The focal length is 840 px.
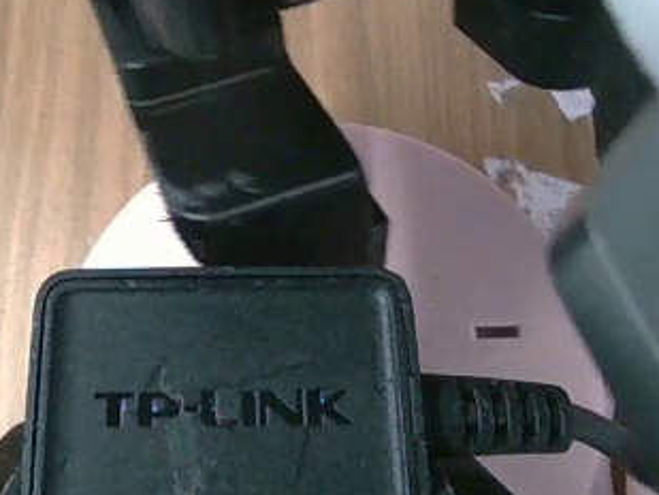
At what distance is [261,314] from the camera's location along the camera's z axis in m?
0.076

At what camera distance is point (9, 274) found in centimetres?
19.2

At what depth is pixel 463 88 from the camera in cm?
20.4

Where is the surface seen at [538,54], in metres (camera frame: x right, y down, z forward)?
(0.021, -0.020, 0.087)

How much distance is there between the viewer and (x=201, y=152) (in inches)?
3.32

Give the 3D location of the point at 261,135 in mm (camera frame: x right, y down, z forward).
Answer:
(-7, -12, 86)

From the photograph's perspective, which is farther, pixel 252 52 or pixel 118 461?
pixel 252 52

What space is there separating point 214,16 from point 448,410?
0.041 metres

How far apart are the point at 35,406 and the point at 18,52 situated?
0.161m

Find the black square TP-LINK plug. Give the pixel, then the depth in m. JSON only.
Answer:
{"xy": [222, 408], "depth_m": 0.073}

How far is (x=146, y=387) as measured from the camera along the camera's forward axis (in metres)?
0.073

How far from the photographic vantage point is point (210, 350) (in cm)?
7.5

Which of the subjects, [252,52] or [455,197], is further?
[455,197]

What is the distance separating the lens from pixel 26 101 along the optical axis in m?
0.204

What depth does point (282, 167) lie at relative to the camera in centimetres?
8.3

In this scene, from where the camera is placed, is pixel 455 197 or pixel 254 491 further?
pixel 455 197

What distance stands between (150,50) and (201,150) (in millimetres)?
16
